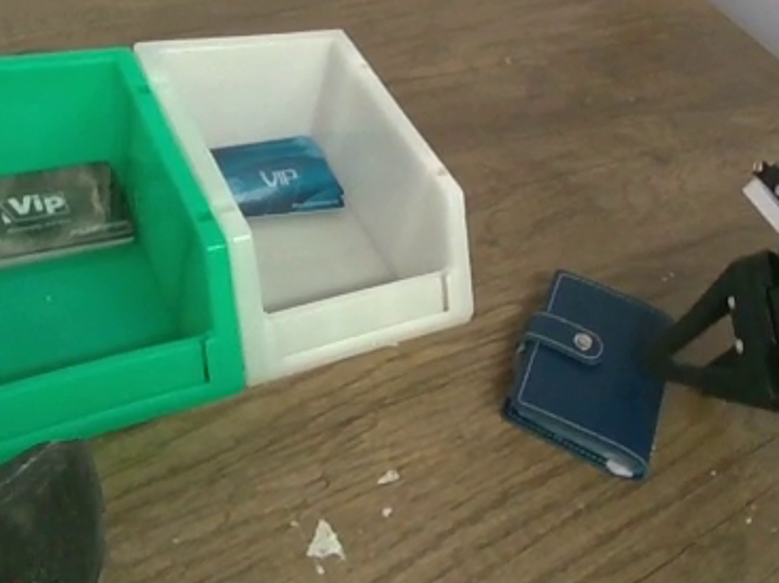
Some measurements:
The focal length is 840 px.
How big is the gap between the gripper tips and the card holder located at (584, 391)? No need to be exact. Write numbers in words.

three hundred forty millimetres

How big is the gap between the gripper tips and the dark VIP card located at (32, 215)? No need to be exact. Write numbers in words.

three hundred eighty-one millimetres

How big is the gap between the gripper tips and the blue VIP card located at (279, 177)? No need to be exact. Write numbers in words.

four hundred six millimetres

